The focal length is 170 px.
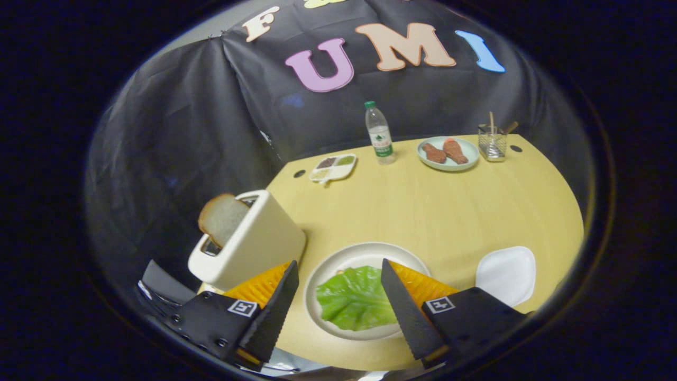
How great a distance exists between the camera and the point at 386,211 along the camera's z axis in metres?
0.398

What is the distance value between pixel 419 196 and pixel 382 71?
64.4cm

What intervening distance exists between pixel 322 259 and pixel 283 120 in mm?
833

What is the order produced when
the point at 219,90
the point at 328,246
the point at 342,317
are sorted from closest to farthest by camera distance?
the point at 342,317, the point at 328,246, the point at 219,90

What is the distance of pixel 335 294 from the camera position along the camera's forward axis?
9.25 inches

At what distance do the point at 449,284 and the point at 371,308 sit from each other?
13.5cm

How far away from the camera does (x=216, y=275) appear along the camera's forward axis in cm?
16.1

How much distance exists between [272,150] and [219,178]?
373mm

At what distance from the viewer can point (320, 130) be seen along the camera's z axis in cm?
83.1

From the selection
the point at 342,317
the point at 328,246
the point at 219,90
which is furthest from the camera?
the point at 219,90

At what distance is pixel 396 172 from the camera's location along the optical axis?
0.521 metres

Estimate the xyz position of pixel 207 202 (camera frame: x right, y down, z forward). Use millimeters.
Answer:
(-638, 27, 636)

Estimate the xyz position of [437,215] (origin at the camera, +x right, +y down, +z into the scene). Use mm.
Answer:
(208, 45, 343)

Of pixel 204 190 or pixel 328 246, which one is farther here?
pixel 204 190

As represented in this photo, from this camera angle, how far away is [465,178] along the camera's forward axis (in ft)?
1.309

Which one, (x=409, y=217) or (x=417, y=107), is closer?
(x=409, y=217)

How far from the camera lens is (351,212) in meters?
0.431

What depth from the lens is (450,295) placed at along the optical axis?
2.59 inches

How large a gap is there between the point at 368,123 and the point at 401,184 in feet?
0.778

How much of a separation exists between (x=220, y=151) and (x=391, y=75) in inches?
35.35

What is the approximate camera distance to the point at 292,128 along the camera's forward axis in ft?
2.760

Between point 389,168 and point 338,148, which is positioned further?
point 338,148

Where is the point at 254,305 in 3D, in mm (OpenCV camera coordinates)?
(-45, 63, 62)
